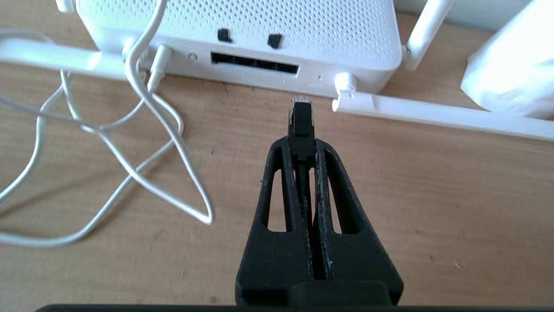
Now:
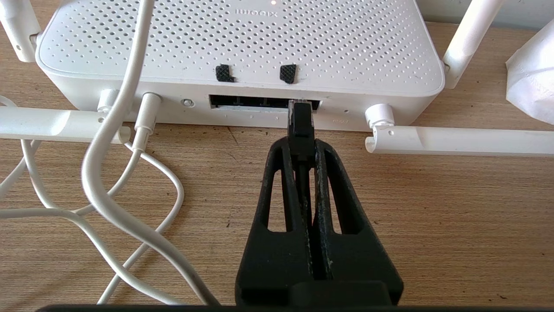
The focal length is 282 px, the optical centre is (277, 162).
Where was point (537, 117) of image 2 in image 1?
[482, 105]
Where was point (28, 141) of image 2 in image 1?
[65, 72]
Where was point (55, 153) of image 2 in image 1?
[84, 85]
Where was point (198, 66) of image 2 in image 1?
[203, 28]
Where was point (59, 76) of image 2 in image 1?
[93, 23]
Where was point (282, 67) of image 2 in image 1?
[270, 36]
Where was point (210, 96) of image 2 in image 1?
[211, 53]
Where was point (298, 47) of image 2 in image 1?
[286, 21]
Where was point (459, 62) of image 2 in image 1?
[418, 48]
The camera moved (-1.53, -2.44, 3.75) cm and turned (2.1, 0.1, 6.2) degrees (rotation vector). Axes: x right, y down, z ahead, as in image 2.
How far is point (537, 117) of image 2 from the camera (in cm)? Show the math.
In image 1: (482, 105)
Lens distortion: small
With the camera's turn undone = (482, 105) rotated by (-2.1, -0.1, -6.2) degrees = (473, 94)
Disparity in x = 473 − 537 = -64 px
Pixels from centre = 473 − 277 = 196 px
Depth = (focal length × move right − pixels from centre × move ahead) ÷ disparity = (282 × (-1.53) − 196 × 3.75) ÷ (-64) = (-431.46 − 735) ÷ (-64) = -1166.46 ÷ (-64) = 18.2 cm
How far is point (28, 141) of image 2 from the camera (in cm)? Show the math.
In image 1: (65, 72)
Lens distortion: small
With the camera's turn undone = (65, 72) rotated by (-2.1, -0.1, -6.2) degrees = (58, 106)
Disparity in y = 106 − 141 = -35 px
Pixels from centre = 106 − 162 = -56 px
Depth = (focal length × move down − pixels from centre × move ahead) ÷ disparity = (282 × (-2.44) − (-56) × 3.75) ÷ (-35) = (-688.08 − (-210)) ÷ (-35) = -478.08 ÷ (-35) = 13.7 cm
